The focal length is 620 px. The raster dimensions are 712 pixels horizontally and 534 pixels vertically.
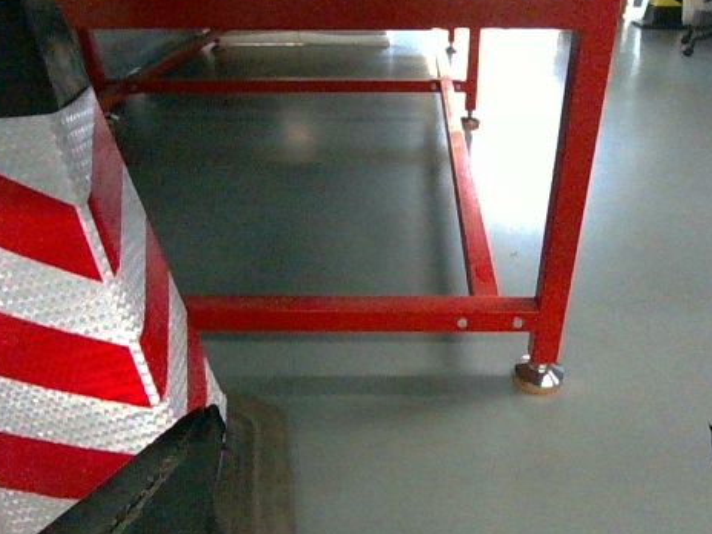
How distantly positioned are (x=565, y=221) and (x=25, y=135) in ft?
2.00

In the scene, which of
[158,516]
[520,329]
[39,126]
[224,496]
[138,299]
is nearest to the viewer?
[158,516]

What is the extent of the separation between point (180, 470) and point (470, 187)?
122.7 cm

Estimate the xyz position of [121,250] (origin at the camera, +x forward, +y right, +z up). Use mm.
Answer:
(560, -204, 14)

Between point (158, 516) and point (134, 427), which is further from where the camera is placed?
point (134, 427)

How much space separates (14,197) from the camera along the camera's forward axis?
19.84 inches

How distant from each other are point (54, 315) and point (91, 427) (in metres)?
0.12

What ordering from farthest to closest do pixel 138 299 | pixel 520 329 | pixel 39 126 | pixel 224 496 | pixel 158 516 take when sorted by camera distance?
1. pixel 520 329
2. pixel 224 496
3. pixel 138 299
4. pixel 39 126
5. pixel 158 516

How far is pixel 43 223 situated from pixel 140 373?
0.15 m

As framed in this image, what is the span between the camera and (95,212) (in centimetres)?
52.8

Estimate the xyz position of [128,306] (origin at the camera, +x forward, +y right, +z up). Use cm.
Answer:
(56.1, -19.9, -3.5)

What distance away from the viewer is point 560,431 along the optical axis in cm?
86.6

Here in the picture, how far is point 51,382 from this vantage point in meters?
0.57

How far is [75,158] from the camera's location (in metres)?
0.51

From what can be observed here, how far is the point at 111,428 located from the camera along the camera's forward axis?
594 millimetres

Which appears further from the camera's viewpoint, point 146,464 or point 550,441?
point 550,441

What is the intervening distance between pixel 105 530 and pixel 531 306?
86.5 cm

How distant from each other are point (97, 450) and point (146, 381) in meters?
0.09

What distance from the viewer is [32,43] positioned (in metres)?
0.45

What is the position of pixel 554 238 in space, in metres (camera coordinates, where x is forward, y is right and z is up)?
(0.811, 0.267, 0.038)

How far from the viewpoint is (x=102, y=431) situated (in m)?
0.59

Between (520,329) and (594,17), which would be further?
(520,329)

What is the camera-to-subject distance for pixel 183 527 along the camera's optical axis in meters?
0.09
